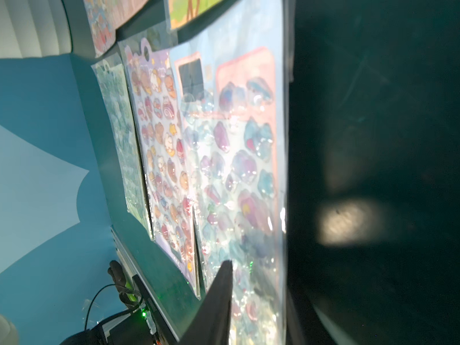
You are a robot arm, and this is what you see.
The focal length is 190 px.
What up/down adjustment of the end effector, in its own frame, centers it on the glossy blue penguin sticker sheet at (108,68)?
81 millimetres up.
Is the glossy blue penguin sticker sheet at (108,68) further left than the gripper is? Reply YES or NO.
YES.
What's the camera depth reading for the glossy blue penguin sticker sheet at (108,68)?
~214 millimetres.
